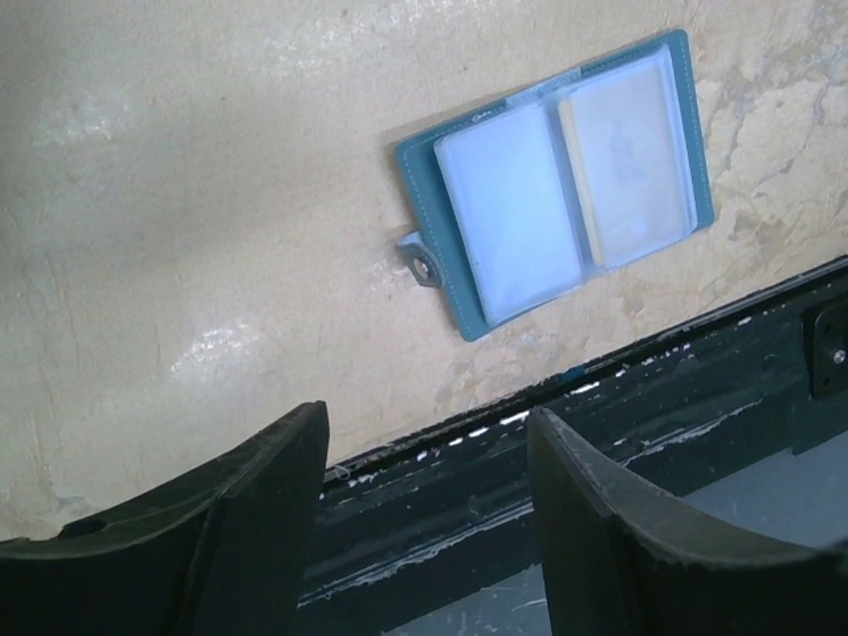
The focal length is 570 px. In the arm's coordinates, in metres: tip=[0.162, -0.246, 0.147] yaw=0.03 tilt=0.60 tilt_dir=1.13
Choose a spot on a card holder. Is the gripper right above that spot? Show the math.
Card holder: at (558, 182)
Going straight down, the gripper lands at: (351, 286)
Error right in the image ≈ 0.097 m
Error up in the image ≈ 0.049 m
Image right, in the arm's axes = (cos(yaw), sin(yaw)) = (cos(0.03), sin(0.03)) = (1.000, 0.030)
Image up, in the arm's axes = (-sin(yaw), cos(yaw)) = (-0.030, 1.000)
Move = error right * image right + error up * image up = 0.097 * (1.000, 0.030) + 0.049 * (-0.030, 1.000) = (0.096, 0.052) m
New position = tip + move = (0.162, -0.246) + (0.096, 0.052) = (0.258, -0.194) m
Distance to move = sqrt(0.096^2 + 0.052^2) = 0.109 m
Lined up (within 0.02 m)? 0.109 >= 0.02, so no
